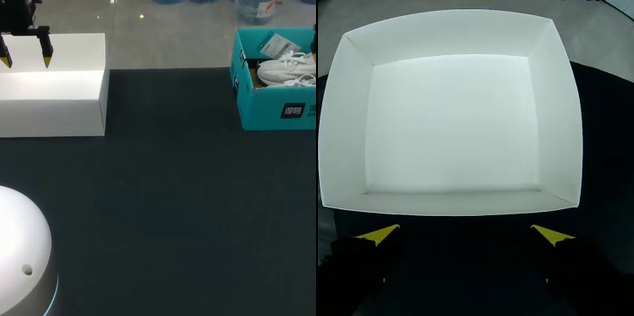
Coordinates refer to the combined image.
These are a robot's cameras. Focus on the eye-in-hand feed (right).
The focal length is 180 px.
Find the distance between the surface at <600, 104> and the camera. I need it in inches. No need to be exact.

I'd say 15 in.

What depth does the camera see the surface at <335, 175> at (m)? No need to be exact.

Somewhere near 0.23 m.

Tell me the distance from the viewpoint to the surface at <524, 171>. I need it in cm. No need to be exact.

35 cm from the camera.

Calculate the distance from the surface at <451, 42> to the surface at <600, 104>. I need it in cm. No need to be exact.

Close to 39 cm.

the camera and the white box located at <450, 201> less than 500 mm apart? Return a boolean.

True

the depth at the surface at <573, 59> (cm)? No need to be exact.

About 37 cm.

